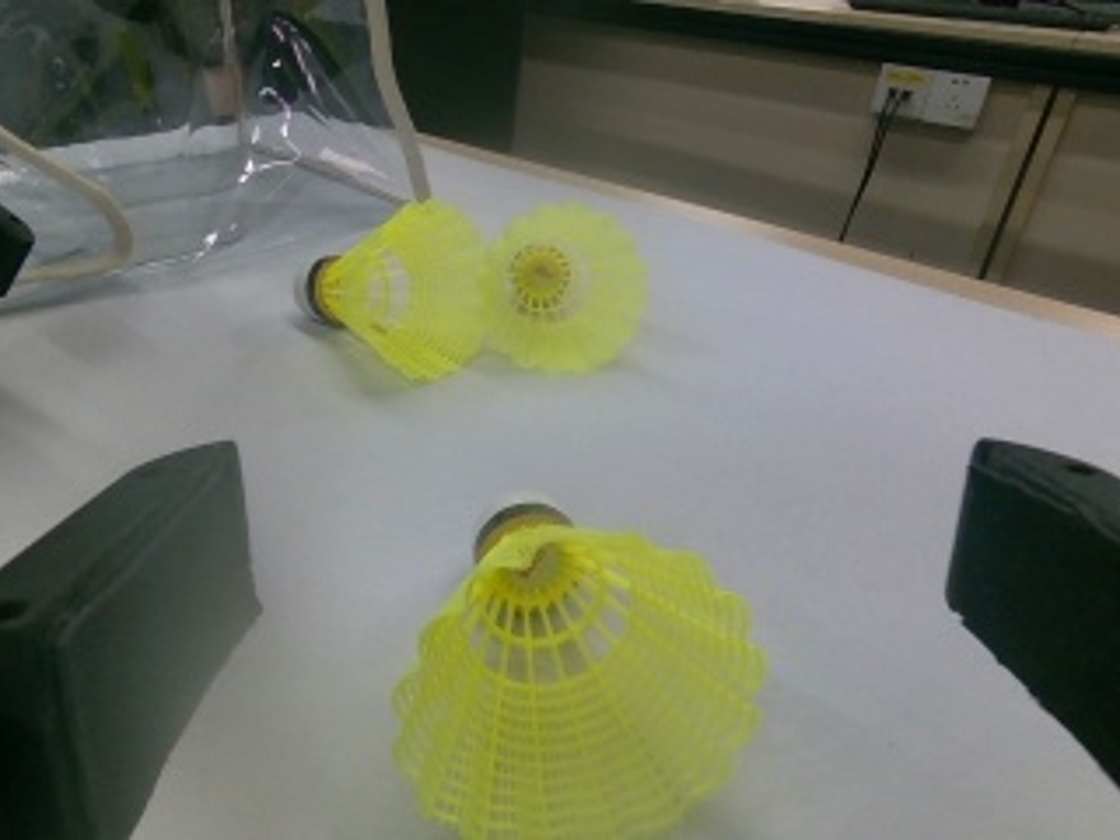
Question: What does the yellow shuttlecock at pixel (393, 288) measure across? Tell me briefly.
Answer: Roughly 5.8cm.

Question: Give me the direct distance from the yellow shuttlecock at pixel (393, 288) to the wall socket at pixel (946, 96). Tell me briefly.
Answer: Straight line: 126.7cm.

